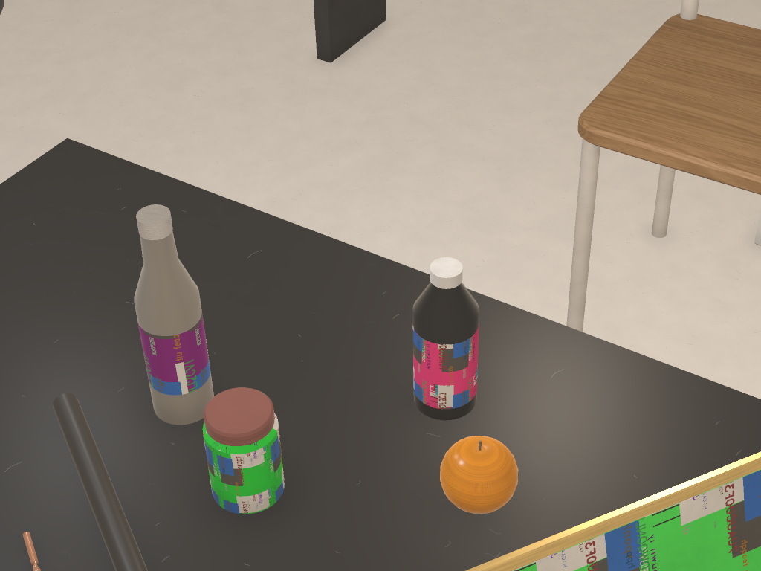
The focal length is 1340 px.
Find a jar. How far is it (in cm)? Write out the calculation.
Pixel: (243, 450)
Endpoints: (236, 388), (250, 513)
Apparent span = √((250 − 236)² + (513 − 388)²) = 126 px
Physical span ≈ 11.5 cm
Distance = focal length × physical span ÷ apparent span = 1340 × 11.5 ÷ 126 = 122.3 cm
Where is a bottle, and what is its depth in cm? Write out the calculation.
Pixel: (170, 324)
Endpoints: (137, 319), (200, 309)
Apparent span = √((200 − 137)² + (319 − 309)²) = 64 px
Physical span ≈ 5.8 cm
Distance = focal length × physical span ÷ apparent span = 1340 × 5.8 ÷ 64 = 121.4 cm
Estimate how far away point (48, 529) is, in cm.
119.9
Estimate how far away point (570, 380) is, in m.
1.332
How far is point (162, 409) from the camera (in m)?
1.290
